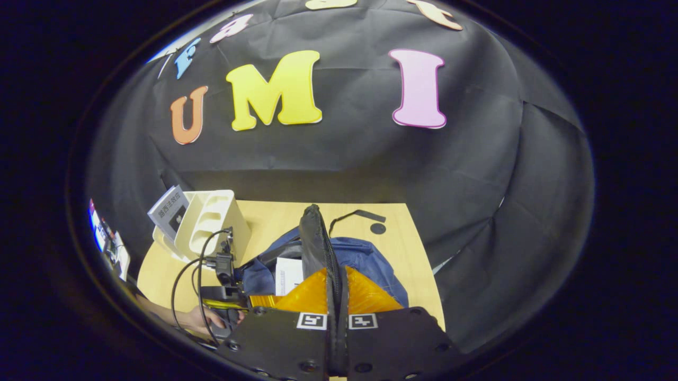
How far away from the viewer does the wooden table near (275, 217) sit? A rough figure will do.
The distance from the camera to the wooden table near (275, 217) is 680 millimeters.
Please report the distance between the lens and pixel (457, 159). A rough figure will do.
Relative to the camera, pixel (457, 159) sits at a depth of 495 millimeters.
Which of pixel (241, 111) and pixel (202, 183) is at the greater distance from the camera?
Out of pixel (241, 111) and pixel (202, 183), the one further from the camera is pixel (202, 183).
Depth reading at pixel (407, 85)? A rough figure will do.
The z-distance from the camera to pixel (407, 85) is 360 millimeters.
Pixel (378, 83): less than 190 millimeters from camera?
no
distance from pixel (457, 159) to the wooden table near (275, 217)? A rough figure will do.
The 3D distance between pixel (457, 159) and the wooden table near (275, 217) comes to 743 millimeters.
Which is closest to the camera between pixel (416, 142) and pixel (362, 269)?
Of pixel (416, 142) and pixel (362, 269), the shallower in depth is pixel (362, 269).
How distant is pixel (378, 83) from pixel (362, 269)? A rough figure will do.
Pixel (362, 269) and pixel (378, 83) are 597 millimeters apart.
